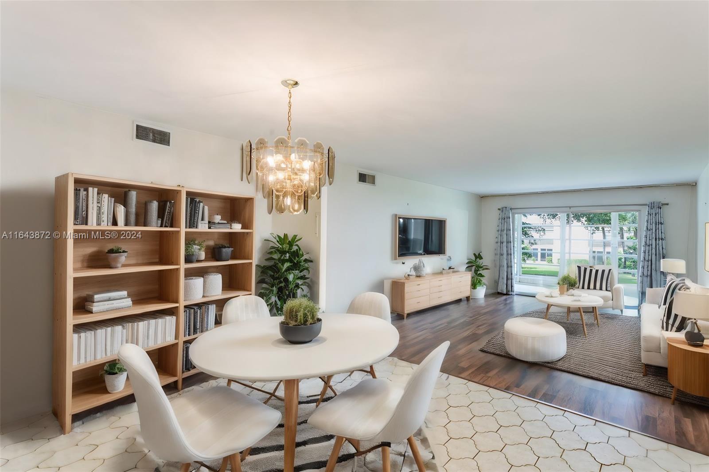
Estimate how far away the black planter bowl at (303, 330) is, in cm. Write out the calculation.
Edge pixels: (280, 332), (321, 328)
Physical span ≈ 24.7 cm
Apparent span = √((321 − 280)² + (332 − 328)²) = 41 px
Focal length ≈ 350 px
Depth = focal length × physical span ÷ apparent span = 350 × 24.7 ÷ 41 = 210.9 cm
